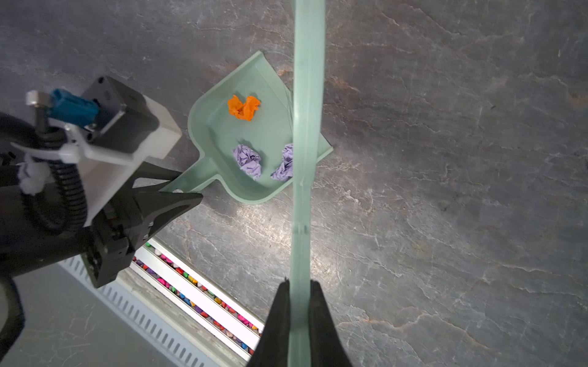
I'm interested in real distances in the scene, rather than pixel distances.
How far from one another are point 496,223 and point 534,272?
64 mm

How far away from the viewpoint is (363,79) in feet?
0.795

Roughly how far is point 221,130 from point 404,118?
0.227 m

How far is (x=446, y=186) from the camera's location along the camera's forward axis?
235mm

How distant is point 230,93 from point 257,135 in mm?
63

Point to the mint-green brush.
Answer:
(307, 127)

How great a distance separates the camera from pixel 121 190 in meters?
0.169

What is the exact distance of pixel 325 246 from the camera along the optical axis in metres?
0.259

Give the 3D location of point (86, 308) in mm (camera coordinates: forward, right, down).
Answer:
(321, -329, 193)

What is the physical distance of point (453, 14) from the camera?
0.225 m

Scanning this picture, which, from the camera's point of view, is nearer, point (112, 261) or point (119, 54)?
point (112, 261)

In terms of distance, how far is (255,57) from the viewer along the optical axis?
256 mm

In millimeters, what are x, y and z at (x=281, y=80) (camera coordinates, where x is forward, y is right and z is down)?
(257, -20, -113)

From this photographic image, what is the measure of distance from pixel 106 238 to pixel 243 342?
231 millimetres

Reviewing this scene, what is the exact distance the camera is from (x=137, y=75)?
28.8 centimetres

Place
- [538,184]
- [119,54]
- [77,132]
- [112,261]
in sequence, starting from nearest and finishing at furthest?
[77,132] < [112,261] < [538,184] < [119,54]

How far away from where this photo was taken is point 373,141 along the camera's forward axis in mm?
244

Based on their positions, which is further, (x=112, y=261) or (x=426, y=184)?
(x=426, y=184)
